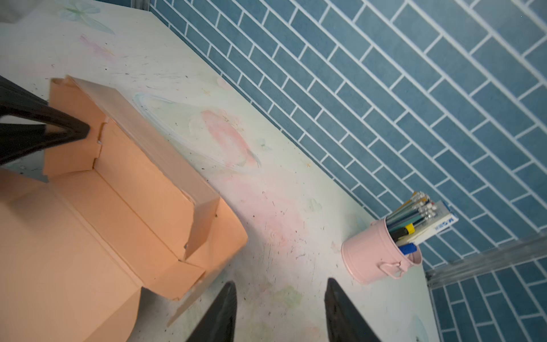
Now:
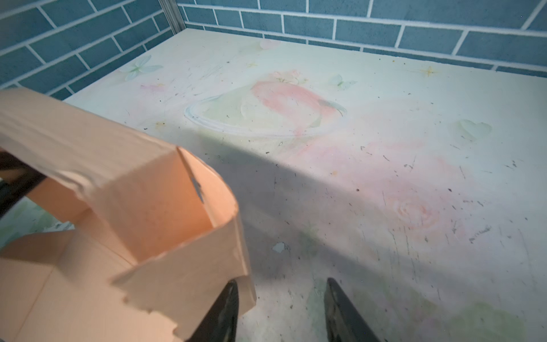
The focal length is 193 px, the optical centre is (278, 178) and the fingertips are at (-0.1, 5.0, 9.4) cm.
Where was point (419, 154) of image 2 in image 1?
[289, 208]
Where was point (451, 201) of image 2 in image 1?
[295, 237]
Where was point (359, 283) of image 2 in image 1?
[240, 267]
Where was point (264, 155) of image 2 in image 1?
[199, 169]
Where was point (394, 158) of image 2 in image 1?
[277, 205]
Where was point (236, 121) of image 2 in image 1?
[183, 132]
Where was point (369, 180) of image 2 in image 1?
[261, 213]
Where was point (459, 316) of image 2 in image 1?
[280, 291]
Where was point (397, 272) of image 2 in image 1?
[260, 266]
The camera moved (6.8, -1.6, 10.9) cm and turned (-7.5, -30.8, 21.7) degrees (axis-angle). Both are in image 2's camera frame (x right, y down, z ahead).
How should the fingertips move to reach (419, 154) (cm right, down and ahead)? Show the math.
Match in image 1: (289, 208)
Lens distortion: small
With the camera's turn undone = (289, 208) rotated by (7.5, 30.8, -21.7) degrees = (413, 156)
Shift in x = 413 - 419 = -6 px, too small to triangulate
Estimated depth ~ 24.1 cm
Right of the camera = (x - centre x) * depth / focal length = (419 - 278) * 24.1 / 193 = 17.6 cm
Down from the camera = (y - centre y) * depth / focal length = (154 - 178) * 24.1 / 193 = -3.0 cm
Offset = (right, down, depth) - fingertips = (17.6, -3.0, 24.1) - (-0.1, 5.0, 9.4) = (17.7, -8.0, 14.7) cm
Would the fingertips close on that exact spot? no
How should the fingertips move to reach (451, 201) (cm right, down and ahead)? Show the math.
Match in image 1: (295, 237)
Lens distortion: small, but non-square pixels can throw off triangulation
Estimated depth ~ 20.3 cm
Right of the camera ~ 18.3 cm
Down from the camera ~ 2.2 cm
Offset = (right, down, depth) - fingertips = (18.3, 2.2, 20.3) - (-0.1, 5.0, 9.4) = (18.4, -2.8, 10.9) cm
Would the fingertips close on that exact spot? no
